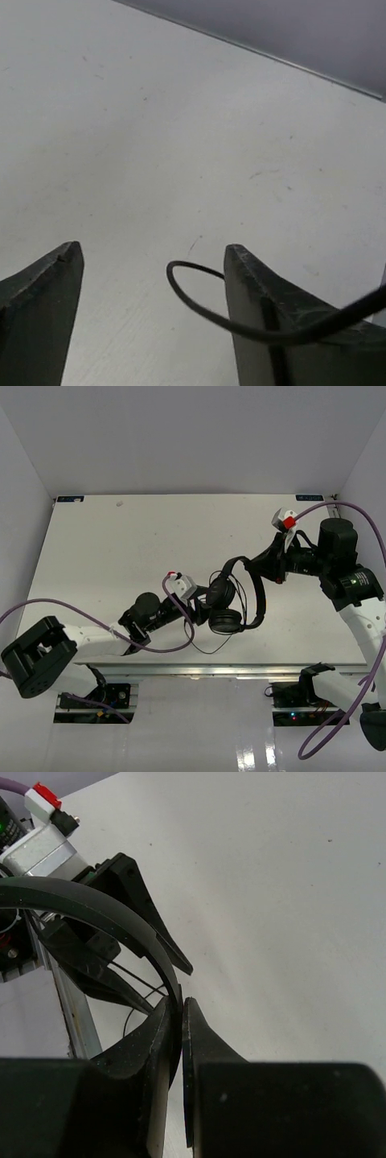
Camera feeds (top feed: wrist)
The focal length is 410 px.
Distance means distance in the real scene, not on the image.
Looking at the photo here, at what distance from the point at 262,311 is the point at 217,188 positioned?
318 millimetres

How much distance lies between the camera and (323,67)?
63.5cm

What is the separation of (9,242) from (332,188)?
316 mm

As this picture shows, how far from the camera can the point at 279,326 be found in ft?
0.26

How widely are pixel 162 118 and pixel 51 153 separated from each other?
0.436 feet

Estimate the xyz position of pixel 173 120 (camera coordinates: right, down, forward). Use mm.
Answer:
(-23, -81, 464)

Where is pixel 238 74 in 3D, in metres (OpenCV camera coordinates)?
(0.060, -0.156, 0.550)

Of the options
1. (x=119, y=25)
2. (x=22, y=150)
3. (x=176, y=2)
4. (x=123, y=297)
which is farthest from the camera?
(x=176, y=2)

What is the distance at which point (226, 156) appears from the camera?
438mm

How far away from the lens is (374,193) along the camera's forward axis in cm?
43.7

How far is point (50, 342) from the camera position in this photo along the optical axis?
10.8 centimetres

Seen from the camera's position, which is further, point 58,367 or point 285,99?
point 285,99

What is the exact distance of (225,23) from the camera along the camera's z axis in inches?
25.96

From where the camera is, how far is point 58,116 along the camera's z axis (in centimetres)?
43.9

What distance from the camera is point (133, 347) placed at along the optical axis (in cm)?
28.6

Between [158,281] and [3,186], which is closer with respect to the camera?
[158,281]

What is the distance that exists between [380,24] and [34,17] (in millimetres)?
479

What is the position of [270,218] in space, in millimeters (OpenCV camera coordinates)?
(73, 25, 390)

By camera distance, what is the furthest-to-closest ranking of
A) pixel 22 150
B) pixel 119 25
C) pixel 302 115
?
pixel 119 25
pixel 302 115
pixel 22 150

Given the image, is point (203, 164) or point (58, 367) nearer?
point (58, 367)

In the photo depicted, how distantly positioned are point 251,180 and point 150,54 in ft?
0.81

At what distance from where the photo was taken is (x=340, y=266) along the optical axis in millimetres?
366

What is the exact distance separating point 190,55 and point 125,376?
43.1 centimetres
